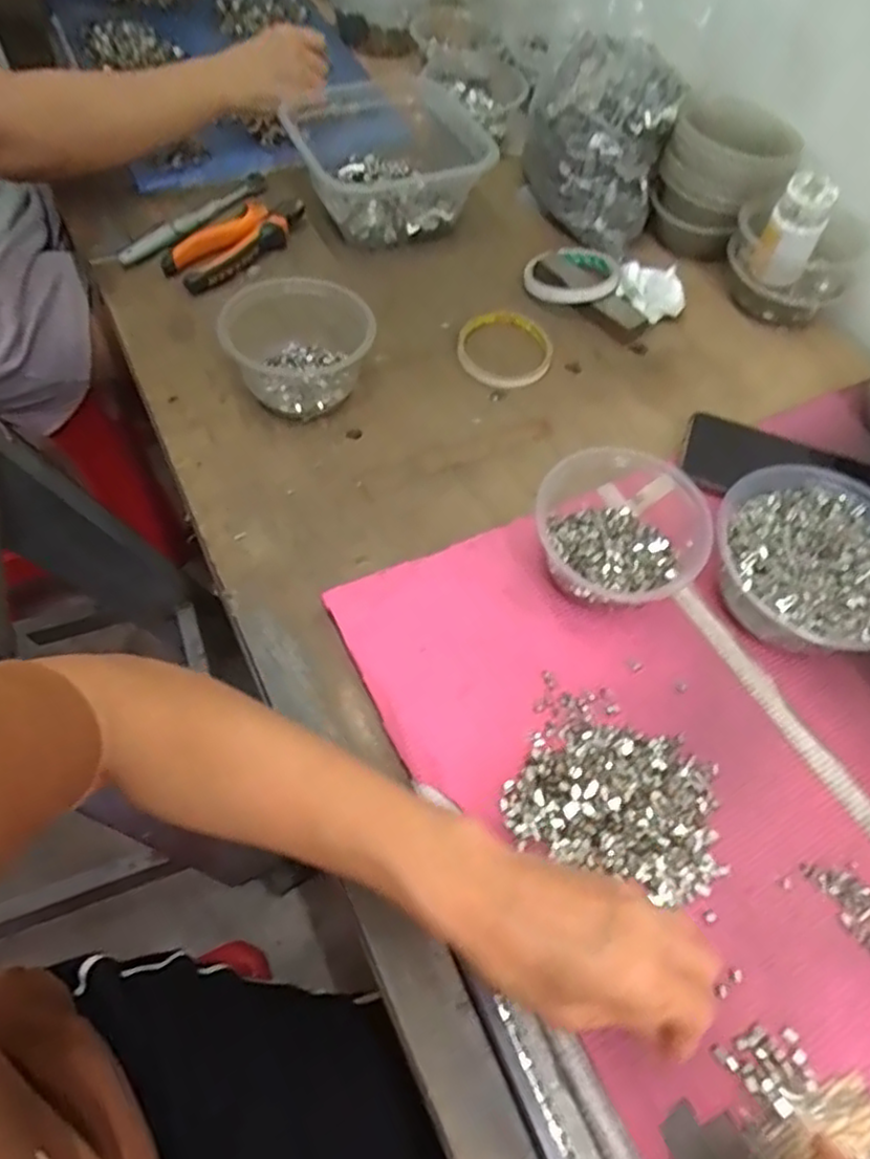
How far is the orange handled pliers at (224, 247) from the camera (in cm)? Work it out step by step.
Edge pixels: (168, 278), (302, 202)
True size parallel to the image plane ~ 14.3 cm
Apparent size = sqrt((302 - 168)**2 + (278 - 202)**2) = 154 px
Focal length ~ 730 px
Depth = focal length * true size / apparent size = 730 * 14.3 / 154 = 67.8 cm
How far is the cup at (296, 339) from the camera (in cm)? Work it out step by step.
Edge pixels: (217, 335), (376, 335)
True size parallel to the image plane ~ 12.7 cm
Apparent size = 376 - 217 = 159 px
Depth = focal length * true size / apparent size = 730 * 12.7 / 159 = 58.3 cm
